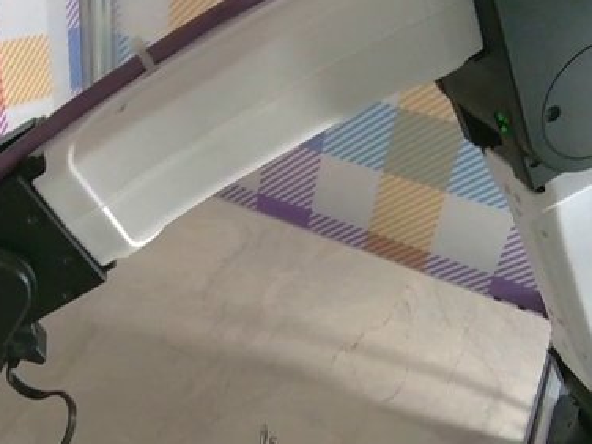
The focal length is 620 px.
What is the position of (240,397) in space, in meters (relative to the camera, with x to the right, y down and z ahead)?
(-0.049, 0.153, 0.528)

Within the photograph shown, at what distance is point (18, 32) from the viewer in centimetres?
82.5

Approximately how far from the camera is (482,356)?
2.068 feet

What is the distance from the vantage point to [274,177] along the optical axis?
909mm

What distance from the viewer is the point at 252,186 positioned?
932 mm

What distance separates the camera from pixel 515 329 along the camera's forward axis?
0.683 meters

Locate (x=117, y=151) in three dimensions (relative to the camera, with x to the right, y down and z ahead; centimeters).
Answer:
(-6.8, -2.6, 23.4)

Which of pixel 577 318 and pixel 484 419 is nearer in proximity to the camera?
pixel 577 318

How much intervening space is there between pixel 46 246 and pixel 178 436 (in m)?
0.288

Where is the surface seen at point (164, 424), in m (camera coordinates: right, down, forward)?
(-0.107, 0.165, 0.487)

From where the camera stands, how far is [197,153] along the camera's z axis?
9.49 inches

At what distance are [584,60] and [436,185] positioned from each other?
1.865ft

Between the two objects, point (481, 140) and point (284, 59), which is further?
point (481, 140)

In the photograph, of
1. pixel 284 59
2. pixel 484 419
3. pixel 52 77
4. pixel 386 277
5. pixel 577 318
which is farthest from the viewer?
pixel 52 77

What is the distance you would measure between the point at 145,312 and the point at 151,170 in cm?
39.9

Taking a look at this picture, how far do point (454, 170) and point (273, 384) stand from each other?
38.4 cm

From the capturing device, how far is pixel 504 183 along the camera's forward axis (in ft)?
1.066

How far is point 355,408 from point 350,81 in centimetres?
37.0

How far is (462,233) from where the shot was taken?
810 mm

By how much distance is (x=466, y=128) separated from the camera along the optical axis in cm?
32.5

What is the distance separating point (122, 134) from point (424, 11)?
0.119 meters

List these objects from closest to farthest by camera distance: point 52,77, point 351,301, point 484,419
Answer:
point 484,419, point 351,301, point 52,77

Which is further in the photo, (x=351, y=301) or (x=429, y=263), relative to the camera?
(x=429, y=263)
